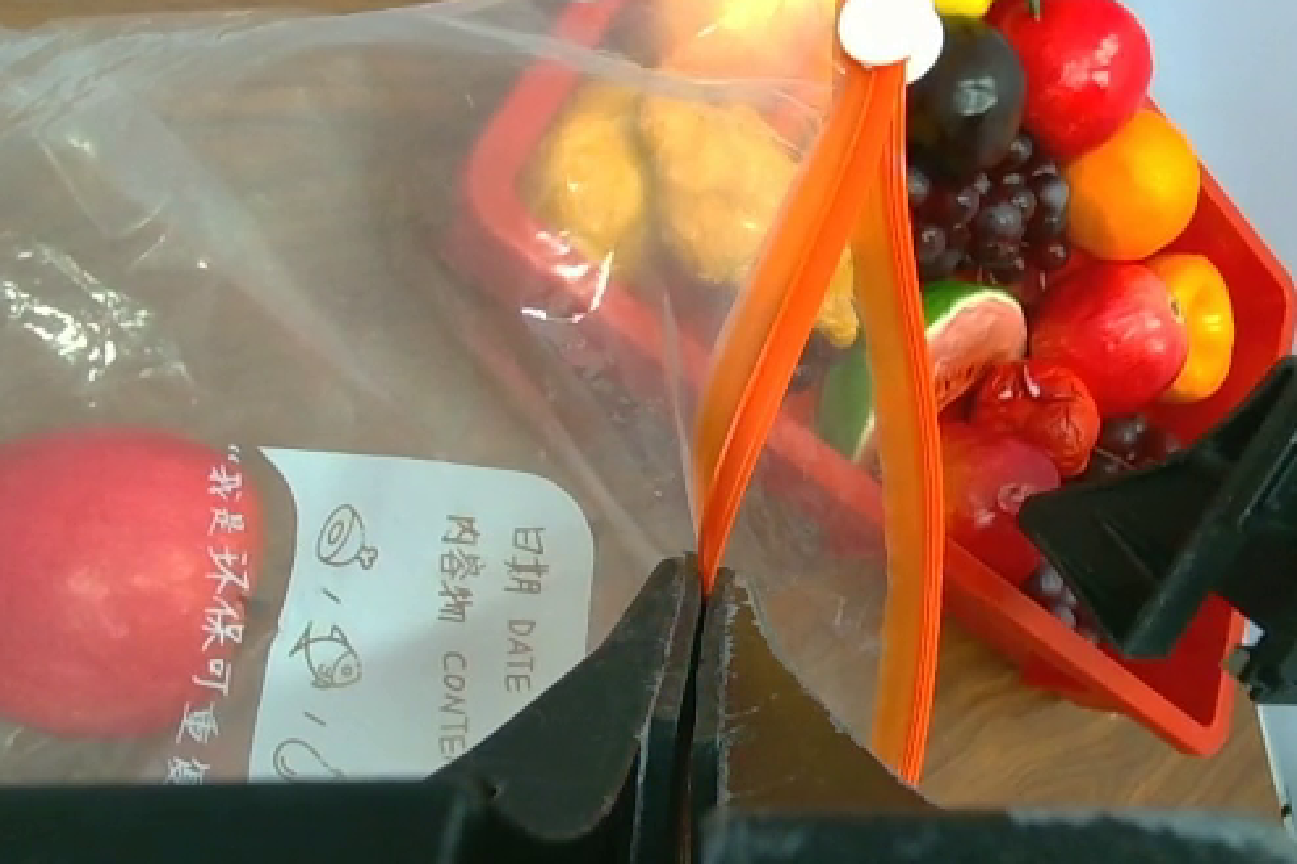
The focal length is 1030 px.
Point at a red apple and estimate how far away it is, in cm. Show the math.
Location: (77, 563)
Endpoints: (41, 729), (126, 428)
Span in pixels = sqrt((126 - 41)^2 + (729 - 428)^2) = 313 px
True span: about 7.8 cm
Depth = focal length * true span / span in pixels = 1030 * 7.8 / 313 = 25.7 cm
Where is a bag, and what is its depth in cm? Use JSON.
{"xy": [345, 342], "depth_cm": 31.3}
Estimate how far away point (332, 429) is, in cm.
30.5
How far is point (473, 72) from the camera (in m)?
0.329
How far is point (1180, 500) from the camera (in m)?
0.313
